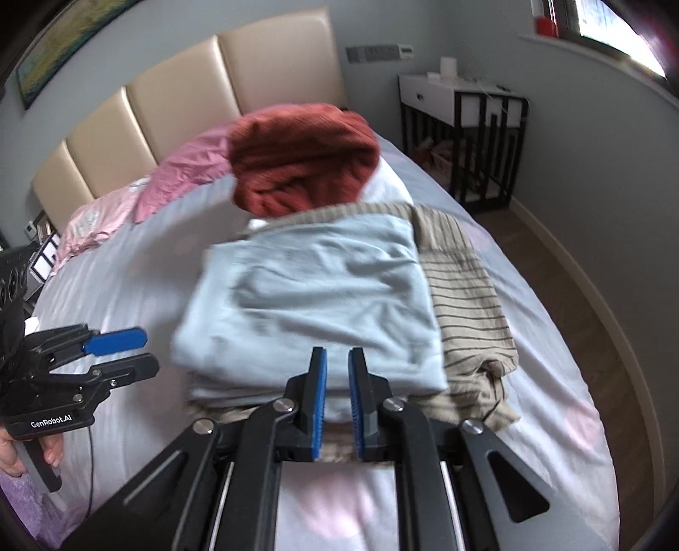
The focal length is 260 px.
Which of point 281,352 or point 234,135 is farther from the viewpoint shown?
point 234,135

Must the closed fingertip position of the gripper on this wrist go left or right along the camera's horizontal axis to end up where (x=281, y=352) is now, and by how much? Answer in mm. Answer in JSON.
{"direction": "left", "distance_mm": 41}

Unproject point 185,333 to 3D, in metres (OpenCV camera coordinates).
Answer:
(-0.130, 0.036, 0.201)

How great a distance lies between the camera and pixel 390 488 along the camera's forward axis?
188 millimetres

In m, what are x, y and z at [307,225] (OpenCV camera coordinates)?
(-0.029, -0.066, 0.256)

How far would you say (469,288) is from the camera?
0.24m

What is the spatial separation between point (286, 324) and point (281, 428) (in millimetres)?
136

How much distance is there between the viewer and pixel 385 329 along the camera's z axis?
19.0 cm

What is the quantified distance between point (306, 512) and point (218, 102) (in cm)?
111.0

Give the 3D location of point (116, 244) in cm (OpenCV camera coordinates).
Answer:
(-68.0, -14.7, 60.3)

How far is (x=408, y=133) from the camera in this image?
1.00m

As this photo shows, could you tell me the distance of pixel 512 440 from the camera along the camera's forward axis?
187 mm

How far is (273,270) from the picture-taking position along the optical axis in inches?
9.16

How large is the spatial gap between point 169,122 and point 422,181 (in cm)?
93.8

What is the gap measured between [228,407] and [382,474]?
0.15m

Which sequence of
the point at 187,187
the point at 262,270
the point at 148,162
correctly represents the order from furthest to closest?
the point at 148,162 → the point at 187,187 → the point at 262,270

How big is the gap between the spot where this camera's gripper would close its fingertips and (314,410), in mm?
53

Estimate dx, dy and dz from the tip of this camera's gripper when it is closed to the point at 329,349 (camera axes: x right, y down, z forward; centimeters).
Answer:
(-0.6, 0.4, 5.6)

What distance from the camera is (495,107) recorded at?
59.4cm

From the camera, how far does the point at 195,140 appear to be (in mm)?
658

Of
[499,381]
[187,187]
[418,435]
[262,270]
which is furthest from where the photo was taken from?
[187,187]

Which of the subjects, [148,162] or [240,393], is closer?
[240,393]

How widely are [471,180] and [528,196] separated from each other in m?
0.27

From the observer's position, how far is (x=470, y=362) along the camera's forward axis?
179 mm

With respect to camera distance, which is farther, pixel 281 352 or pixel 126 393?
pixel 126 393

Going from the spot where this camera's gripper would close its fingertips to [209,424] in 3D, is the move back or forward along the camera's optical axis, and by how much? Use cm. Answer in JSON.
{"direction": "back", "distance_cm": 6.3}

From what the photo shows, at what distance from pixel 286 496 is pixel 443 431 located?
21.4 centimetres
